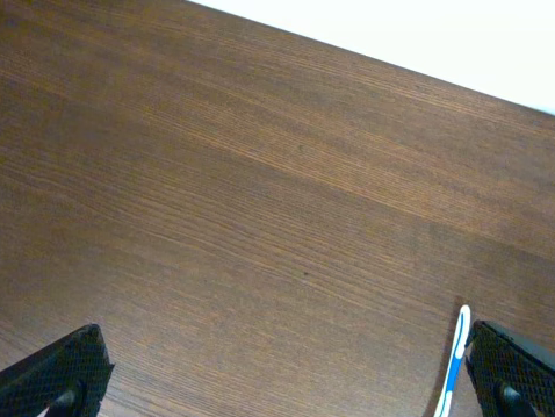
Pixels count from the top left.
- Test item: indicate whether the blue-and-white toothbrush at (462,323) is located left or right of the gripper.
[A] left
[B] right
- B
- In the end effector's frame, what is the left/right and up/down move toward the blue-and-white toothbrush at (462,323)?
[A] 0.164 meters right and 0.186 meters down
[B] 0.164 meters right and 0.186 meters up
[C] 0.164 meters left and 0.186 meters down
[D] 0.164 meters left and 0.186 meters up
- A
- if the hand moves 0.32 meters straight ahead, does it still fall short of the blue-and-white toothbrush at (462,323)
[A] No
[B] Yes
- A
